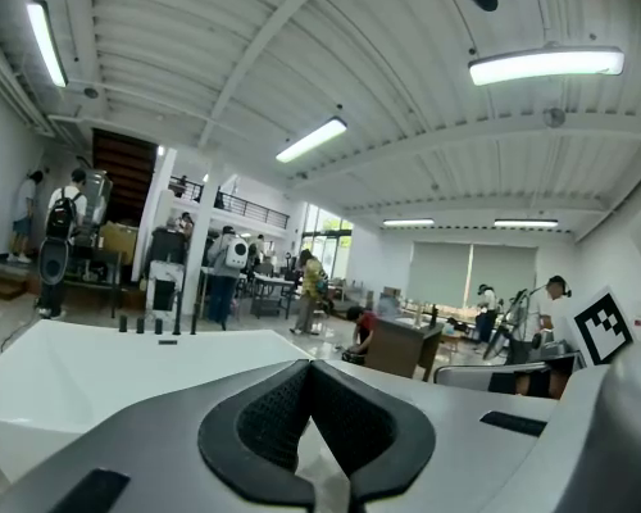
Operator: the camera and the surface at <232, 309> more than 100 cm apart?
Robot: Yes.
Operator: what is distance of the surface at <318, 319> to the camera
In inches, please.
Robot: 167.1 in.
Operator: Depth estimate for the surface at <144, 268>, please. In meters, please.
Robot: 2.533 m.
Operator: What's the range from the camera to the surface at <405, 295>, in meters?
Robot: 5.521 m.
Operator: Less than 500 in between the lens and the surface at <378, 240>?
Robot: Yes.
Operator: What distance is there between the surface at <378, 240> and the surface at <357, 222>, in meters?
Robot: 1.140 m.
